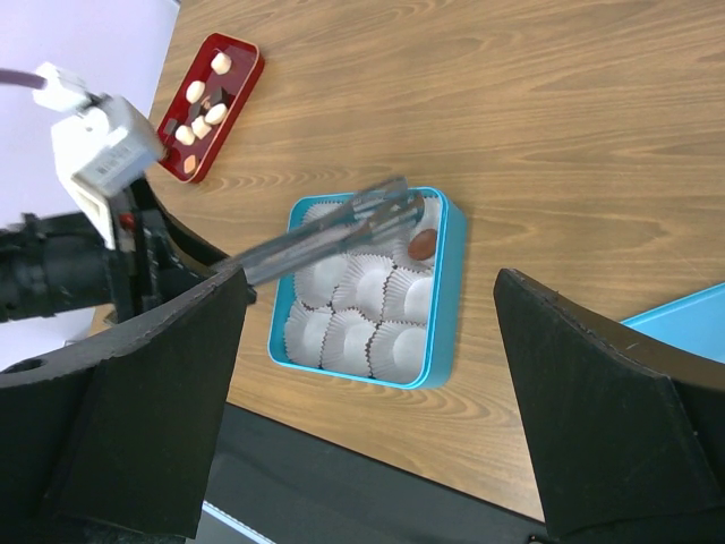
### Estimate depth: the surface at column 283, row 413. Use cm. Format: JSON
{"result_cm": 51.3}

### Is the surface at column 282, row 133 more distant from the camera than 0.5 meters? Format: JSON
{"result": true}

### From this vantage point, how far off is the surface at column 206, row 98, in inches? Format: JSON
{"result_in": 28.8}

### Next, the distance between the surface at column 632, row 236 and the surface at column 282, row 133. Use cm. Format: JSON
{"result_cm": 45.6}

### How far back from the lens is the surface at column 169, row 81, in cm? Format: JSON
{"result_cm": 81.9}

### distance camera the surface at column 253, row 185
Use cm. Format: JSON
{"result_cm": 62.7}

